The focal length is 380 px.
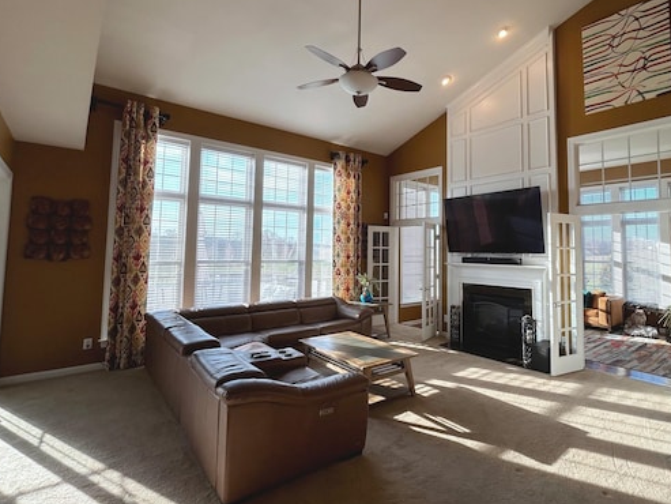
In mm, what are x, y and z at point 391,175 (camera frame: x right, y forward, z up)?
(1141, 7322, 1548)

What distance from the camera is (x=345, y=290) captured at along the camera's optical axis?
6588 mm

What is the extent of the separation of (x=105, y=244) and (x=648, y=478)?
18.3 ft

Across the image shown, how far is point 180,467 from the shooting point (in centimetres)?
274

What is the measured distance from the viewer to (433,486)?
2384 mm

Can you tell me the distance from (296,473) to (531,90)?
5.28 metres

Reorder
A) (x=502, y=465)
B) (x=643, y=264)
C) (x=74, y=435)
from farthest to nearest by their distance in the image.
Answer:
(x=643, y=264)
(x=74, y=435)
(x=502, y=465)

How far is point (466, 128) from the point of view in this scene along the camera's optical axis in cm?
580

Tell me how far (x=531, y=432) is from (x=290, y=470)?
1934 millimetres

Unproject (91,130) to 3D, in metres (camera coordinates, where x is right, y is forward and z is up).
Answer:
(-2.87, 4.73, 1.48)

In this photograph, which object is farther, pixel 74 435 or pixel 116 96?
pixel 116 96

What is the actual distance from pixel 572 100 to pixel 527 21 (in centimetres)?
118

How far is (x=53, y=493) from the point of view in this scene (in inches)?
99.1

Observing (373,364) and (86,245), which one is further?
(86,245)

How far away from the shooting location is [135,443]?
3.07 meters

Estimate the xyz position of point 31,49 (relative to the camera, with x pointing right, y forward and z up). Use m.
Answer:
(-2.02, 2.67, 1.37)

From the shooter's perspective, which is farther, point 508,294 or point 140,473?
point 508,294

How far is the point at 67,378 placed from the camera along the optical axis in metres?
4.54

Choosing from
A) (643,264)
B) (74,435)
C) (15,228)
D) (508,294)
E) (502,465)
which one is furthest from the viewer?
(643,264)

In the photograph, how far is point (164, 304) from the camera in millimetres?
5181

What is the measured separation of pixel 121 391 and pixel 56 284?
1532 mm

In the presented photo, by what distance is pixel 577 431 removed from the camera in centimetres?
301

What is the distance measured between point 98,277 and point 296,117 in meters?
3.35
